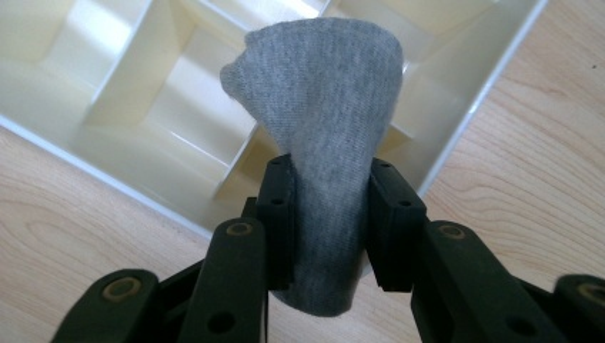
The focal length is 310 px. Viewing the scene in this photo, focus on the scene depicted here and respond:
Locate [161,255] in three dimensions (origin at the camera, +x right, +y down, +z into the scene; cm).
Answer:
(-8.0, 4.8, 17.6)

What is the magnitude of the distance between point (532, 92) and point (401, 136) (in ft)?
0.351

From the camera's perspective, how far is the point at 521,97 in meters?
0.178

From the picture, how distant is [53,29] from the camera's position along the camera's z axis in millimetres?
156

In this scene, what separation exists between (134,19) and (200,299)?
0.542ft

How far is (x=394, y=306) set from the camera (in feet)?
0.615

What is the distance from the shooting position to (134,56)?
128 millimetres

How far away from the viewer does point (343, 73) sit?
85 mm

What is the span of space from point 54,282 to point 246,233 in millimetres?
172

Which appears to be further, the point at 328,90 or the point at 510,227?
the point at 510,227

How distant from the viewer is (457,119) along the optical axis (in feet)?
0.335

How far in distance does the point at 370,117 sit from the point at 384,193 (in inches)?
0.85

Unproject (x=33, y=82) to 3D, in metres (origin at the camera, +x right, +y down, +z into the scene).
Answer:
(-0.116, -0.039, 0.133)

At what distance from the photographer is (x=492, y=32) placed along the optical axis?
0.370 feet

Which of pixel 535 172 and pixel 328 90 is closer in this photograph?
pixel 328 90

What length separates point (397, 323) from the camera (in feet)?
0.620

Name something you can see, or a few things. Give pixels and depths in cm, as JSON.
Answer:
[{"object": "rolled grey sock", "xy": [328, 122], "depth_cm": 8.5}, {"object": "cream divided box", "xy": [107, 92], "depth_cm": 12.5}]

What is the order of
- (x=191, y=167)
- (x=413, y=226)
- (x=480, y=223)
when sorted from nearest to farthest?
(x=413, y=226), (x=191, y=167), (x=480, y=223)
